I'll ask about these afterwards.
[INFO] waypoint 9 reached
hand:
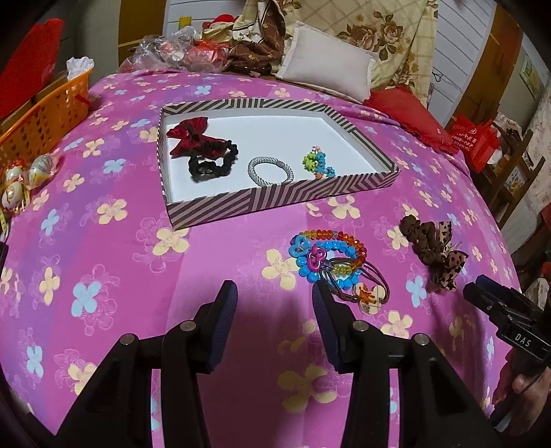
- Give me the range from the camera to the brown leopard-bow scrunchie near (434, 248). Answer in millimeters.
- 237 mm from the camera.
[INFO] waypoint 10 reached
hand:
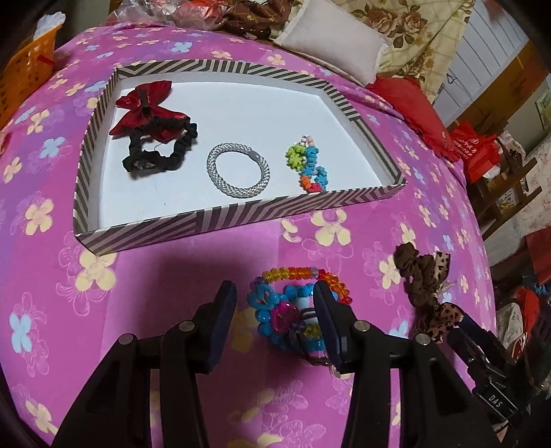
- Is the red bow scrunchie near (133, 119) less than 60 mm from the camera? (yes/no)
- No
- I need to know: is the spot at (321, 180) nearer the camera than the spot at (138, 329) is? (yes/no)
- No
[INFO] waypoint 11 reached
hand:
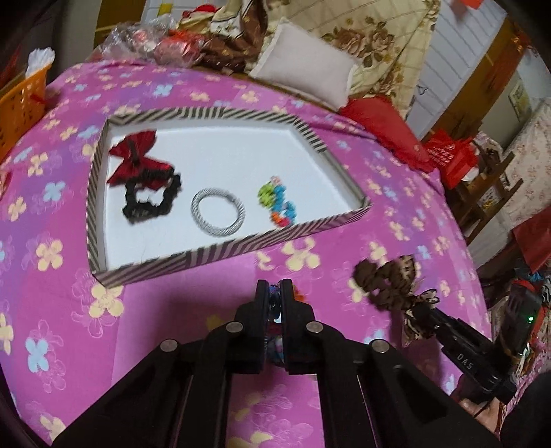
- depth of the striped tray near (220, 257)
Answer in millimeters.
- The depth is 184 mm.
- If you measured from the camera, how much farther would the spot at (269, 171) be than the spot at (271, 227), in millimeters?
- My estimate is 55 mm.
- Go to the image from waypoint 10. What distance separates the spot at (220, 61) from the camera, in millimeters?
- Looks like 206 mm.
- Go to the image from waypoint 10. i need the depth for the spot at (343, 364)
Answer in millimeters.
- Looks like 60 mm.
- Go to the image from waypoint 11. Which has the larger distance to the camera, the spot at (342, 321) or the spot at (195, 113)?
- The spot at (195, 113) is farther.
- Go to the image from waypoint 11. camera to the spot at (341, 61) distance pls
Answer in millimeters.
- 681 mm from the camera.
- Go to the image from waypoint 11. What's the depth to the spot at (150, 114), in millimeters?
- Close to 226 mm.
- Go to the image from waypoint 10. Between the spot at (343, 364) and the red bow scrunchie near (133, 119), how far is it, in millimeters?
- It comes to 230 mm.
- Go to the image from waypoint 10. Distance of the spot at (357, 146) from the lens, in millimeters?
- 283 mm from the camera.
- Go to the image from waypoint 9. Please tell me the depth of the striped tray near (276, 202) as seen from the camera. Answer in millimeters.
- About 220 mm.
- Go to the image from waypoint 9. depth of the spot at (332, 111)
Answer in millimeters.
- Its depth is about 378 mm.
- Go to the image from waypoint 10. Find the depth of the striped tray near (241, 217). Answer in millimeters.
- The camera is 143 mm from the striped tray near (241, 217).
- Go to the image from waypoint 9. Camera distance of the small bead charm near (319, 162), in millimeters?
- That's 267 mm.
